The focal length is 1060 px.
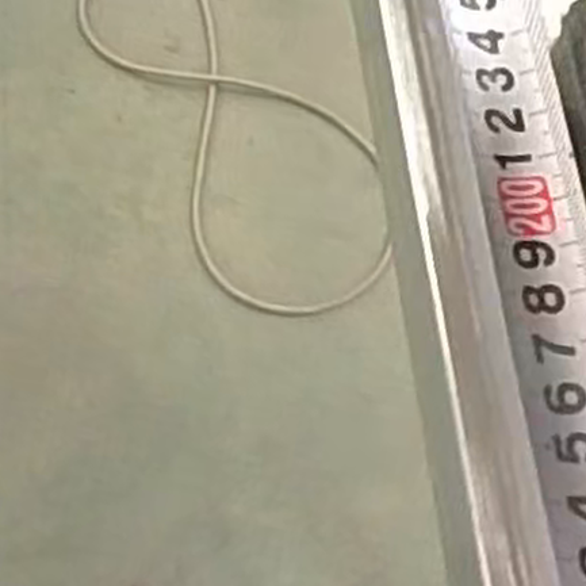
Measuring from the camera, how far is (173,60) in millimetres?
1262

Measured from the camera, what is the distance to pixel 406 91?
0.226 metres

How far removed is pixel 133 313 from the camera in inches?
44.93

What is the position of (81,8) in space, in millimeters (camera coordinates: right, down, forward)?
(-258, -347, 1294)

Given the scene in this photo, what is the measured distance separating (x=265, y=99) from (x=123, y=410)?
0.405 metres

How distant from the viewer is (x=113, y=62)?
126.7 centimetres

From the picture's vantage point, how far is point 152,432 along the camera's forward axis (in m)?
1.113

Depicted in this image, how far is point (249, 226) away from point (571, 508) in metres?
1.013

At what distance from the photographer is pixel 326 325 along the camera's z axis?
1152mm

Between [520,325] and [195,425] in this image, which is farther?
[195,425]

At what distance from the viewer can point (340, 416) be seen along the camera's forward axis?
1137mm

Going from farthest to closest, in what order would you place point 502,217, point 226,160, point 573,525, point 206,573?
point 226,160 > point 206,573 > point 502,217 > point 573,525

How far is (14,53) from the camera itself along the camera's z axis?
127.4 cm

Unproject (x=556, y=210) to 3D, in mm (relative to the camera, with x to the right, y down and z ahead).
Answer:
(53, -17, 213)

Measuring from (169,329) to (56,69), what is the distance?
0.365 metres

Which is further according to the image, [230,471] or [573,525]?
[230,471]

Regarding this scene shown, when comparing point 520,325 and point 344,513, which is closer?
point 520,325

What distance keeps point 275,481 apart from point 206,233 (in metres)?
0.285

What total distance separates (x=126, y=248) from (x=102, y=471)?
9.75 inches

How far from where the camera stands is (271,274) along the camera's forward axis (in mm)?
1168

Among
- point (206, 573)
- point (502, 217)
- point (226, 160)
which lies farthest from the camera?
point (226, 160)

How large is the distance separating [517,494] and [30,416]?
0.971 meters

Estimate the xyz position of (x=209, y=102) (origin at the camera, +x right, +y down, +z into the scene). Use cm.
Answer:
(-9.9, -22.4, 124.5)
